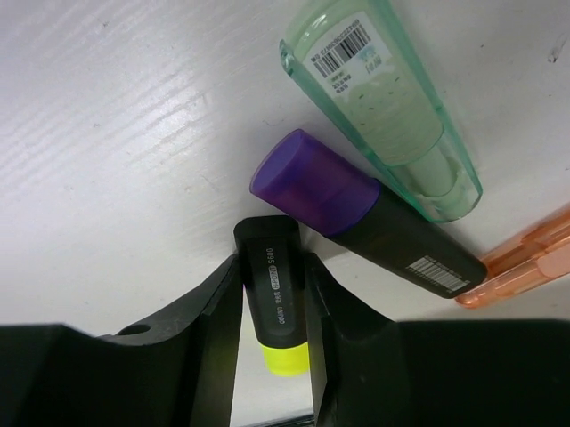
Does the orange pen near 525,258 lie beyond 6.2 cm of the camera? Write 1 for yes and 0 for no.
1
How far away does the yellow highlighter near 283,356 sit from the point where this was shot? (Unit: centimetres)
15.0 cm
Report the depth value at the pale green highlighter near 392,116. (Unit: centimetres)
9.9 cm
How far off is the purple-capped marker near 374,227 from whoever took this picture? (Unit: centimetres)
11.5 cm
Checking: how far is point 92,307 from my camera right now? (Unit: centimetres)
17.3 cm
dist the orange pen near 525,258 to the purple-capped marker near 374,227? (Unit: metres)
0.069 m
